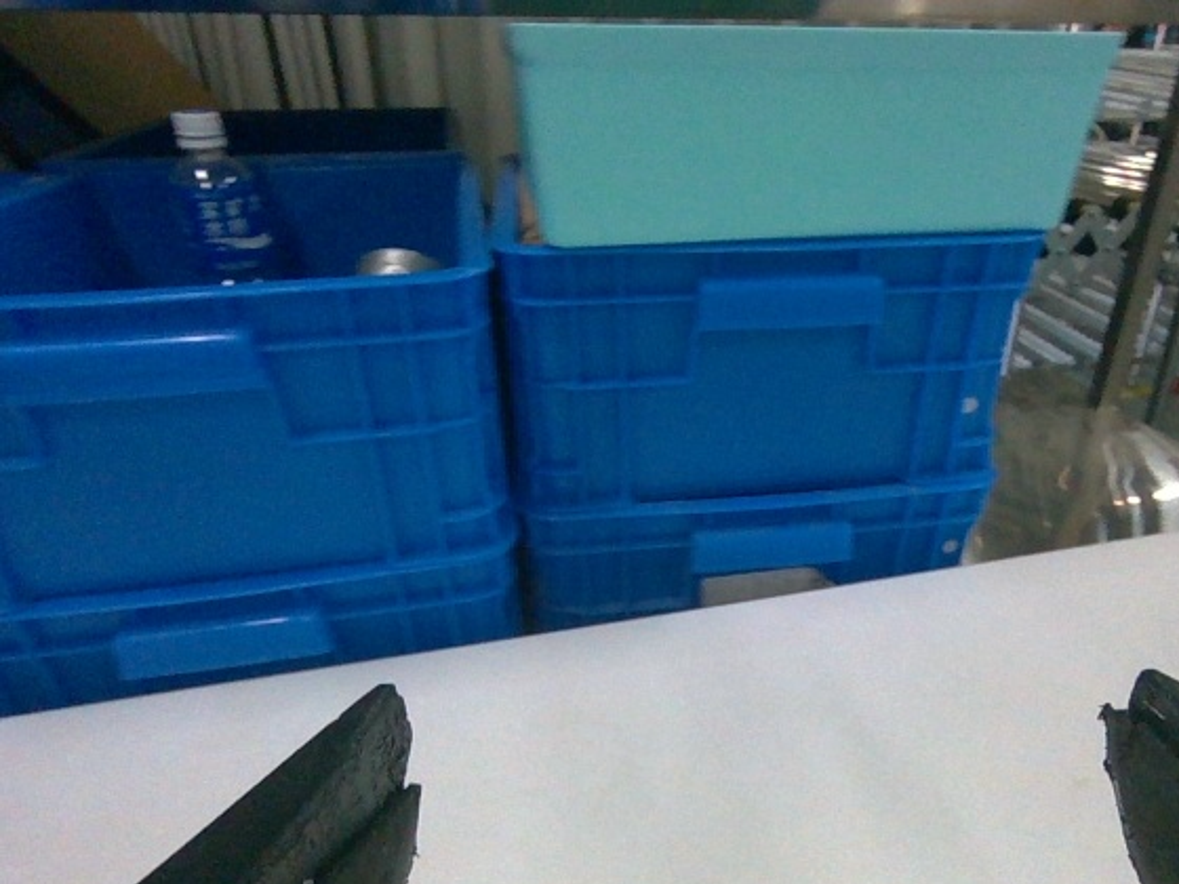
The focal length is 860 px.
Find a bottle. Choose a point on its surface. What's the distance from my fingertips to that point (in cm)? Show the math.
Where the fingertips would meet: pixel (767, 718), depth ≈ 10.0 cm
Bottle: pixel (217, 194), depth ≈ 64.5 cm
Forward = object depth - fingertip depth = 64.5 - 10.0 = 54.5 cm
Right of the fingertips ≈ -36.9 cm
Down from the fingertips ≈ -27.4 cm
Total distance = sqrt(forward^2 + right^2 + down^2) = sqrt(54.5^2 + (-36.9)^2 + (-27.4)^2) = 71.3 cm
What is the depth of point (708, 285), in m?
0.465
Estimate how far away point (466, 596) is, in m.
0.500
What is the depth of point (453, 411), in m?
0.446
